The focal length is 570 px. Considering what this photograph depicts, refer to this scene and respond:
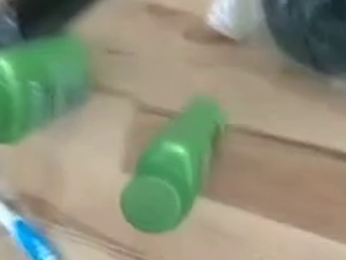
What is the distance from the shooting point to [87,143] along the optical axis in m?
0.307

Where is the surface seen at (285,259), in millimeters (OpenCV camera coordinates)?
(57, 67, 303)

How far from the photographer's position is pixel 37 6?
287 millimetres

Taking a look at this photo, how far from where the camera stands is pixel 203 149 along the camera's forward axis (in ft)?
0.768

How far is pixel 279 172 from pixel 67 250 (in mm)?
129

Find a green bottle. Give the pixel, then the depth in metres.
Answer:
[172, 168], 0.206 metres

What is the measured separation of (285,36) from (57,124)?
12.4 centimetres

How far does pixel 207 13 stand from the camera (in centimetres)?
27.8

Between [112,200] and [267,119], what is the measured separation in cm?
9.4

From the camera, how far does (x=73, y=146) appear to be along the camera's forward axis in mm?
309

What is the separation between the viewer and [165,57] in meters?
0.288

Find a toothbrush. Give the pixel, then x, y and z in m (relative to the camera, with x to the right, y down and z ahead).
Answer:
(29, 243), at (-0.084, 0.065, 0.320)

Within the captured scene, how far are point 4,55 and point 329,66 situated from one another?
141 mm

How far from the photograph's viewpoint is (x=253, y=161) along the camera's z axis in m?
0.293

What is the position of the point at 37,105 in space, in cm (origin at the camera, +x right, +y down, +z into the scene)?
(-5.6, -1.0, 23.2)

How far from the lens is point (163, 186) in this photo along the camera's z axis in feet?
0.652
